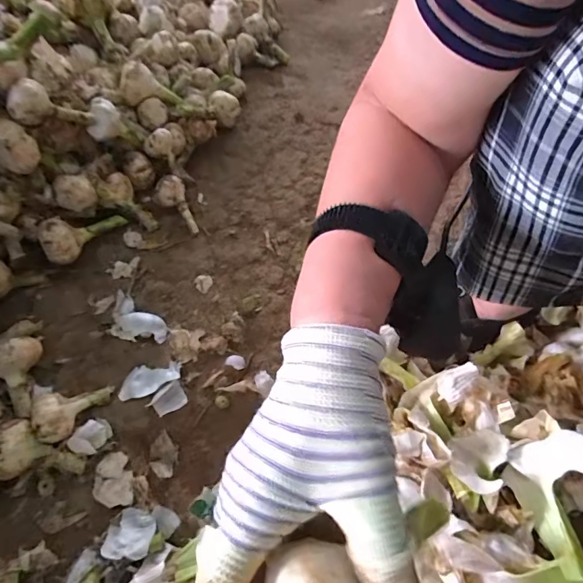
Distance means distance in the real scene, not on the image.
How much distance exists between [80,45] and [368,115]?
0.584 meters

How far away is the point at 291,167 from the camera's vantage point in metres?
0.651

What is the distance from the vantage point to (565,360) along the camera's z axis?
417mm

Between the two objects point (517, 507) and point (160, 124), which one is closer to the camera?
point (517, 507)

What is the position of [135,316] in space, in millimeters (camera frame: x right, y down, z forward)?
(-185, 30, 500)

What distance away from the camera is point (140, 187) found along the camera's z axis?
0.616m

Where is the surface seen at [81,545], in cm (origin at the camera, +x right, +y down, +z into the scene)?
(-20.7, 25.1, 41.5)

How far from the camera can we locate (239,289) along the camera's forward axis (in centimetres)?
54.5

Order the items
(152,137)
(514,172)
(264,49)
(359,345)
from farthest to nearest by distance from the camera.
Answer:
(264,49) → (152,137) → (514,172) → (359,345)

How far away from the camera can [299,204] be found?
0.618 meters

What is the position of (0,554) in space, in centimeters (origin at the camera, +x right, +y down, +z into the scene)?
(-28.4, 25.7, 40.9)

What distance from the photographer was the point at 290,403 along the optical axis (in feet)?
0.610

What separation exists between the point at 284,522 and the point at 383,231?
15.1cm

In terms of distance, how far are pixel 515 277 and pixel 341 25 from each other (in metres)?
0.810

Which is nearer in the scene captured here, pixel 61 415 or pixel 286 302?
pixel 61 415

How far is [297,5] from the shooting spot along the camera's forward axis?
3.095ft

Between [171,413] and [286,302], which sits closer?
[171,413]

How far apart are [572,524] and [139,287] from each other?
1.691 ft

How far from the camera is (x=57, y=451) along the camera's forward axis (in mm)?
432

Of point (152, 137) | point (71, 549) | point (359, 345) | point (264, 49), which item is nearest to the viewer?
point (359, 345)

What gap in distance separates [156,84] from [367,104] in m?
0.453

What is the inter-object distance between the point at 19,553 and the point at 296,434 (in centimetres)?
39.6

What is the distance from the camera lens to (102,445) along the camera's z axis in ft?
1.465
